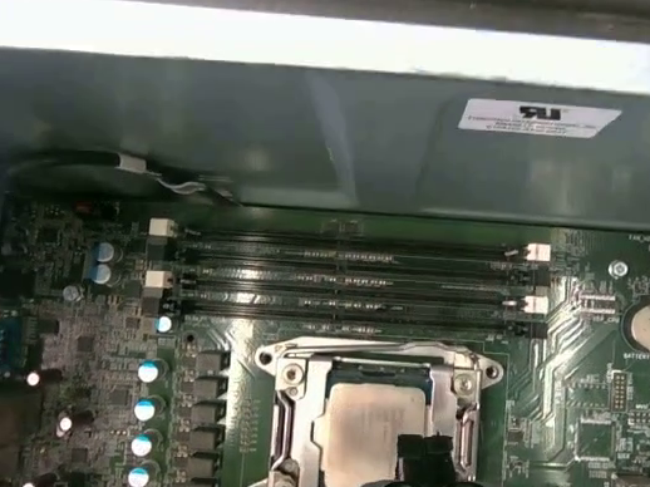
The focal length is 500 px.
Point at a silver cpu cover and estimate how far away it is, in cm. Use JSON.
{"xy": [338, 424], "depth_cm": 19.7}
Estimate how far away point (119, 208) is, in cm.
20.9
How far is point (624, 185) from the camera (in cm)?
14.7
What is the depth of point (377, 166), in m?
0.14
